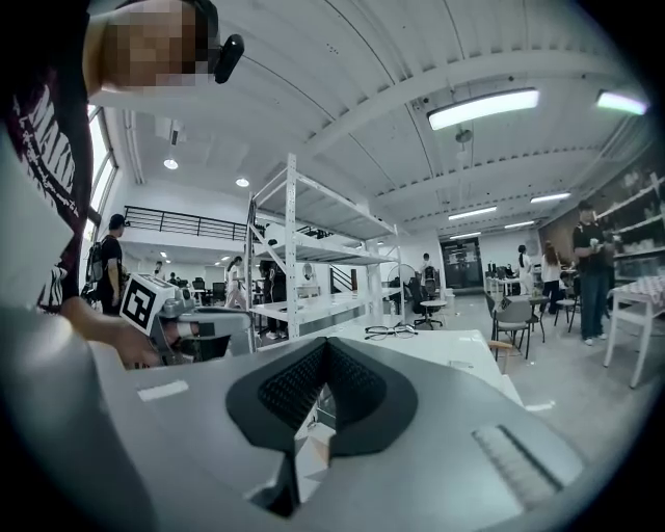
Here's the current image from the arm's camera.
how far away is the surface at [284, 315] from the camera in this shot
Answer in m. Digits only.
0.81

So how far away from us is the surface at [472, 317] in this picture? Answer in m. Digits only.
2.86

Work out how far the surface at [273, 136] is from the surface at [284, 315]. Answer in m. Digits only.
1.90

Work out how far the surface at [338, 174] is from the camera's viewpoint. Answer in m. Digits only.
2.23

